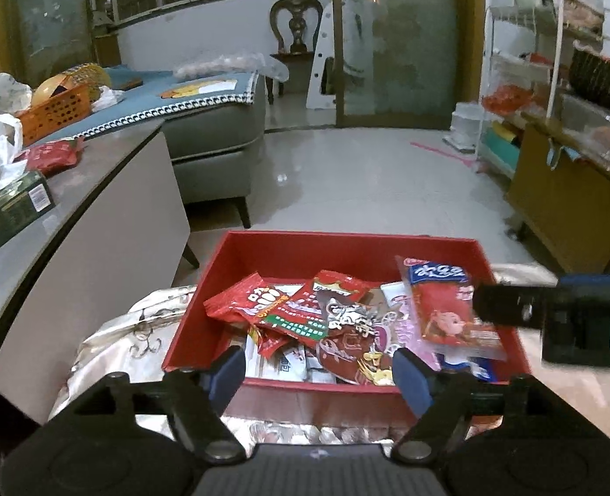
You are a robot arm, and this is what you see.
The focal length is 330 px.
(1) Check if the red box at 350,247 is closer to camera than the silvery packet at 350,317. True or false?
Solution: false
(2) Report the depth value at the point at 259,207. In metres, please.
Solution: 1.064m
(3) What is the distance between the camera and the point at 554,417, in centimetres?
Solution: 5.4cm
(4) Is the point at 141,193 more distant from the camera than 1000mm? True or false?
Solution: false
